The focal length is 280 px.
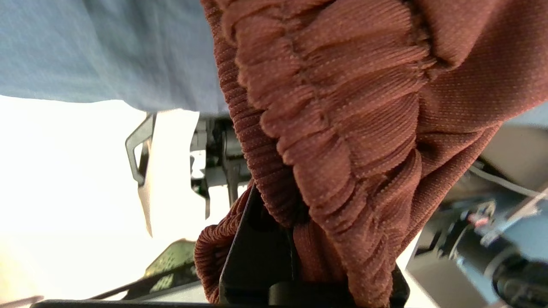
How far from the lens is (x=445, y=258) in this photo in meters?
0.56

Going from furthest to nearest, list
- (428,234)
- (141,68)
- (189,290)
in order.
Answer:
(428,234) → (189,290) → (141,68)

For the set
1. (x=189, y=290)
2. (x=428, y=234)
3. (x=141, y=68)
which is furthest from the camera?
(x=428, y=234)

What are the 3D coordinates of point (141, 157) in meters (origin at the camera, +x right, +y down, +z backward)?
(-0.319, 0.003, -0.666)

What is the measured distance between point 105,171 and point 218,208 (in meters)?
0.33

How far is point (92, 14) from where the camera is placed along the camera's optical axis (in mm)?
139

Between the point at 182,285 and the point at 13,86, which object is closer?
the point at 13,86

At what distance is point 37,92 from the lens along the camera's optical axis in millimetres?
202

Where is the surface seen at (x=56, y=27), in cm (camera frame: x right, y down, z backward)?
(-12.1, -7.2, -15.5)

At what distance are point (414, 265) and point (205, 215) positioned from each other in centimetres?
58.3

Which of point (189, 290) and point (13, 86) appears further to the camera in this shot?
point (189, 290)

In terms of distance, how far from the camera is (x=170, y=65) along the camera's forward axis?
7.47 inches

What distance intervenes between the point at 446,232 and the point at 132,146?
0.68 meters

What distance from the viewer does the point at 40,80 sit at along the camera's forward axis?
7.20 inches

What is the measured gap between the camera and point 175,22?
0.17m

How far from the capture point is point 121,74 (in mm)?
172

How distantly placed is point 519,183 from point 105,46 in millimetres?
1376

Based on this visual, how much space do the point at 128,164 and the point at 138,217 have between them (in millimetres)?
240

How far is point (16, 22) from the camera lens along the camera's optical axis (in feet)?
0.49

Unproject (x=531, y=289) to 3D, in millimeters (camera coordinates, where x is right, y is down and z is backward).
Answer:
(366, 190, -395)

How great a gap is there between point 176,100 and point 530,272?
0.54m

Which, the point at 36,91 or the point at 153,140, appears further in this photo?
the point at 153,140

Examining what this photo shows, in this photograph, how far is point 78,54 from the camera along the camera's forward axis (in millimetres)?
171
